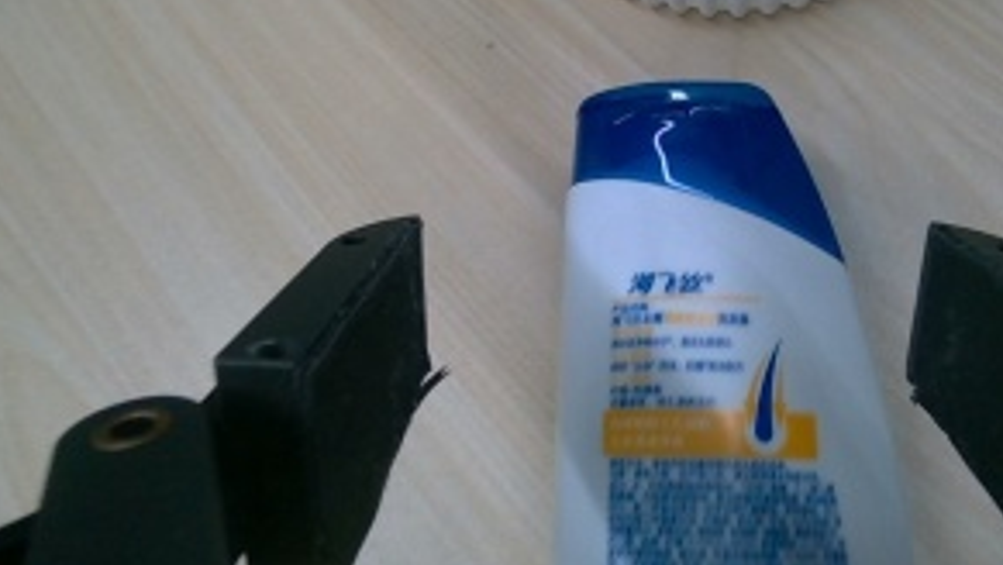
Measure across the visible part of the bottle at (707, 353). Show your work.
Physical size ≈ 5.1 cm
Edges: (563, 353), (866, 353)
Apparent size = 866 − 563 = 303 px
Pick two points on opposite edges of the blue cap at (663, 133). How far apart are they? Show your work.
Physical size ≈ 4.7 cm
Edges: (580, 109), (809, 175)
Apparent size = √((809 − 580)² + (175 − 109)²) = 238 px
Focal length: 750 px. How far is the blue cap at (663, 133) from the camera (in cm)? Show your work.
Distance from the camera = focal length × physical size ÷ apparent size = 750 × 4.7 ÷ 238 = 14.8 cm
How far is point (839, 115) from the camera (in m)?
0.18
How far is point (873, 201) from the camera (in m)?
0.17
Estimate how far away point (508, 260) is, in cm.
17.3
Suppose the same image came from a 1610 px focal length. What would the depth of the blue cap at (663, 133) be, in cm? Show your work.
Distance from the camera = focal length × physical size ÷ apparent size = 1610 × 4.7 ÷ 238 = 31.8 cm
